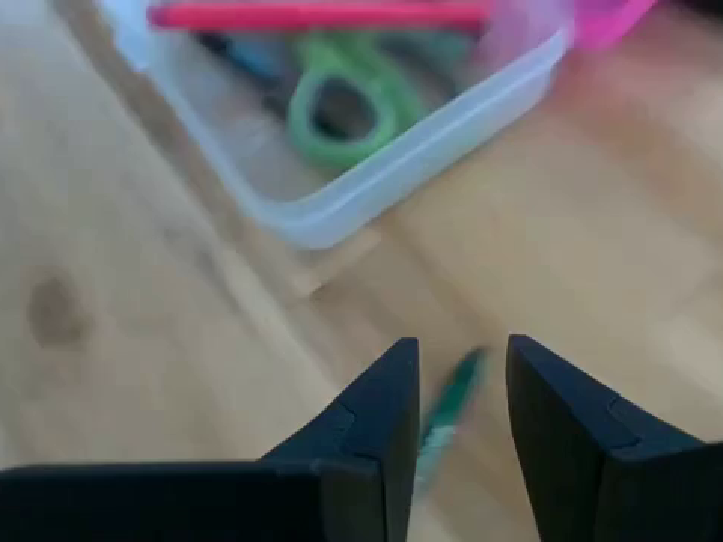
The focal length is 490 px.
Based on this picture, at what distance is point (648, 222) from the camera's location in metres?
0.172

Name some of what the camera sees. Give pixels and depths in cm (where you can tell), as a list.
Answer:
- pink marker [317,15]
- green pen [442,414]: 15.5 cm

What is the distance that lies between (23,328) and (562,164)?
21.9 cm

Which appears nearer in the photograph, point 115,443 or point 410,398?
point 410,398

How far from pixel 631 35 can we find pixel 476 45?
73 mm

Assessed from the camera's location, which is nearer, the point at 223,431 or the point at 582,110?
the point at 223,431

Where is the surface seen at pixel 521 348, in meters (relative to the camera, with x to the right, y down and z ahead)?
(0.031, 0.015, 0.092)

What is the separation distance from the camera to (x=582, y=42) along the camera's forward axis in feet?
0.615

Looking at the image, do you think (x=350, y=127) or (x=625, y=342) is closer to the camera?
(x=625, y=342)

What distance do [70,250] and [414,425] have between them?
18.3 cm

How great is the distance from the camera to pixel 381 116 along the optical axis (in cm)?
19.0

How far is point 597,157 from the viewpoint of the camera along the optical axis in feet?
0.615

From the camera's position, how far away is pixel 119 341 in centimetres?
19.0

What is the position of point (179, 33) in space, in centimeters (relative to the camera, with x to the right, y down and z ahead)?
(-9.1, -12.0, 25.6)

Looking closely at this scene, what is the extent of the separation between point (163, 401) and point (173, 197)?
3.37 inches

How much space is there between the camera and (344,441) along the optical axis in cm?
6.2

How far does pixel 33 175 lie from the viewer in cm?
23.5

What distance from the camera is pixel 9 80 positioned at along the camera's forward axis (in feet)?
0.877
